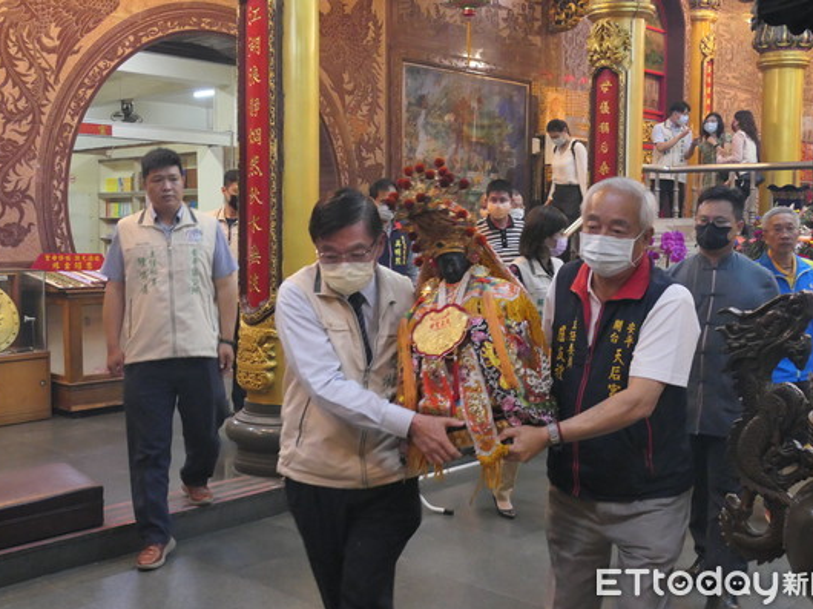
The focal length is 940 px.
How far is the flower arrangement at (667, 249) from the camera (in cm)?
623.4
